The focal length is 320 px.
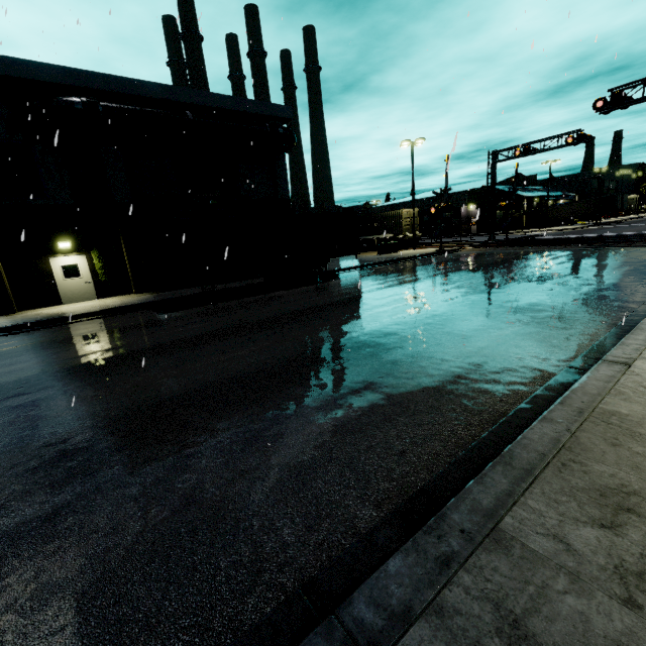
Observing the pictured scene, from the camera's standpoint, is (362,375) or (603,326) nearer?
(362,375)

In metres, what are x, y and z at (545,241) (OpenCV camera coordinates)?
(17.99, -6.57, 26.11)

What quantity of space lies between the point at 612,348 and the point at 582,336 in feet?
4.89

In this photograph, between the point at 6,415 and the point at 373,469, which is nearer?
the point at 373,469

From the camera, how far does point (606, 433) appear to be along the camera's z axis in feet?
10.4

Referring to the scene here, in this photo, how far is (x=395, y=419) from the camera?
423cm

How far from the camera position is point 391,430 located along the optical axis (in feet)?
13.1

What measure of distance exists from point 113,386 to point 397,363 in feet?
17.8

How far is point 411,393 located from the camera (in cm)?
486

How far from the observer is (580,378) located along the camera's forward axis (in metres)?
4.27

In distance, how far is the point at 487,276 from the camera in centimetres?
1454

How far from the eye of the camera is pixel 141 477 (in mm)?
3590

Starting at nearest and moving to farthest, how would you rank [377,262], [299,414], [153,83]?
1. [299,414]
2. [153,83]
3. [377,262]

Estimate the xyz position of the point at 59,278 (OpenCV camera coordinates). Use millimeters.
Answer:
(-13496, -2297, 16516)

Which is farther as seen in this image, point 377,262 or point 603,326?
point 377,262

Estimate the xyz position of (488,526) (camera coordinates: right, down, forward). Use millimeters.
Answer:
(1177, 1450, 2303)

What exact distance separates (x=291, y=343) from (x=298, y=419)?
3.41 meters

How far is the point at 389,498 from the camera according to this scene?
9.82 ft

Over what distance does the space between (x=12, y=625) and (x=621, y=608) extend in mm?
3857

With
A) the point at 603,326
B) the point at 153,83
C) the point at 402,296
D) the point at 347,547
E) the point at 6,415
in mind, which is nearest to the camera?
the point at 347,547

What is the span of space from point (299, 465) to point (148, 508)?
1510 millimetres

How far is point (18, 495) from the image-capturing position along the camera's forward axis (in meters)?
3.51

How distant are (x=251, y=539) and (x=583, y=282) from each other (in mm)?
13421
